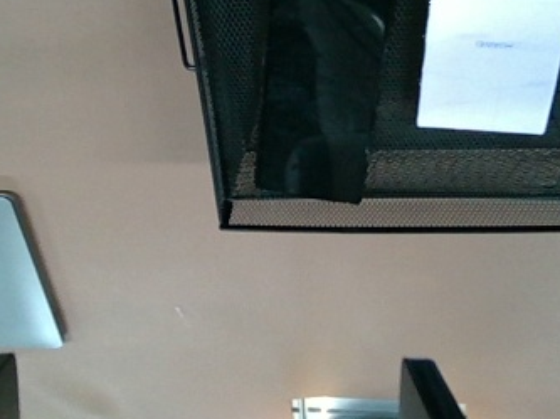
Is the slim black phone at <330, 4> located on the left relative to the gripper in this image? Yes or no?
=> no
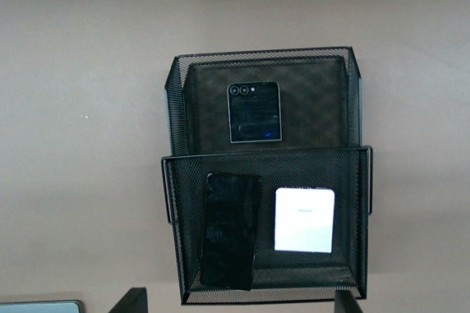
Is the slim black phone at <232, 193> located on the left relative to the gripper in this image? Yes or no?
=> yes
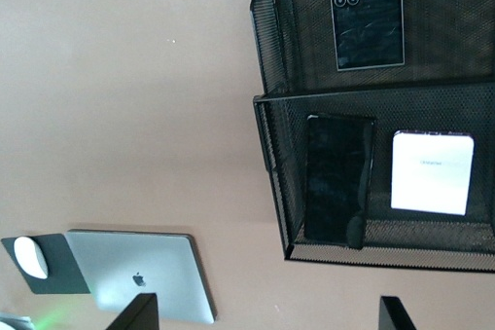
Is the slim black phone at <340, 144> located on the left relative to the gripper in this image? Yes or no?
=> no
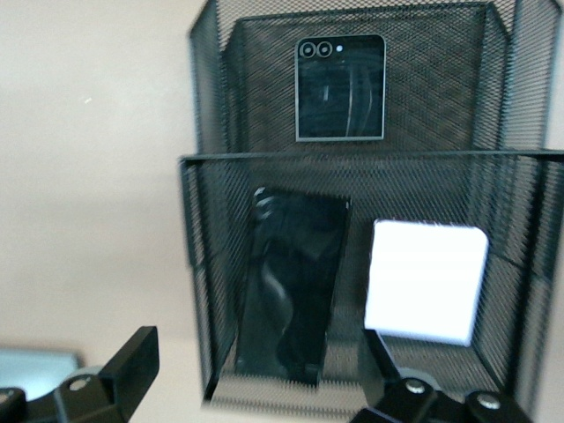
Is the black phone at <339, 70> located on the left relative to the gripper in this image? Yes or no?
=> no
